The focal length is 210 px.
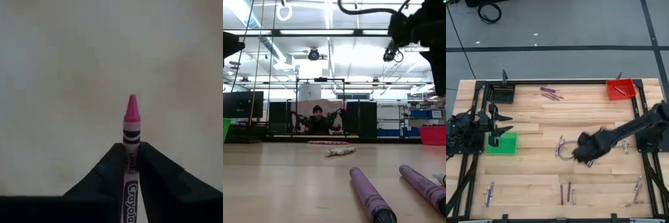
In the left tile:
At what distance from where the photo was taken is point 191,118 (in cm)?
22.5

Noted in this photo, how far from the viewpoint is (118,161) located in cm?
8.0

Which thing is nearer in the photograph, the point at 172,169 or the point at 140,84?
the point at 172,169

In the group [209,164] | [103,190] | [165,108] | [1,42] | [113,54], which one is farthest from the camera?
[209,164]

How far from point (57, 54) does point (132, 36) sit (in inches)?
2.77

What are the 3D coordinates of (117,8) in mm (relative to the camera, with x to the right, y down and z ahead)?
(5, -92, 188)

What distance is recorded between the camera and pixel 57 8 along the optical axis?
17.6 cm

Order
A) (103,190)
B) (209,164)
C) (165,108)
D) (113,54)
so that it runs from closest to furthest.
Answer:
(103,190) → (113,54) → (165,108) → (209,164)

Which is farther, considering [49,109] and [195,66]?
[195,66]

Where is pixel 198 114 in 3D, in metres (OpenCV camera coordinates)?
(0.093, 0.004, 0.227)

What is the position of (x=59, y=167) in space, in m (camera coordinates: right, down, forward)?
(-0.048, 0.053, 0.198)

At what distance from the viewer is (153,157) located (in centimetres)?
8.5

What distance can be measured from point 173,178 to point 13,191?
17.3 centimetres

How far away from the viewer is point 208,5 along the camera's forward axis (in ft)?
0.69

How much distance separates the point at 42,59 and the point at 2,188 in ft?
0.39

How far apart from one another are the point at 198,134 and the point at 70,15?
0.17 m

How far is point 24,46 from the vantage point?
6.87 inches

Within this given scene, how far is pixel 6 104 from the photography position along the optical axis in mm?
178

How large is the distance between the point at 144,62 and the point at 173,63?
0.03m

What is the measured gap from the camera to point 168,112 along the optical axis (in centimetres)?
21.8

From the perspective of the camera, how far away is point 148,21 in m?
0.20
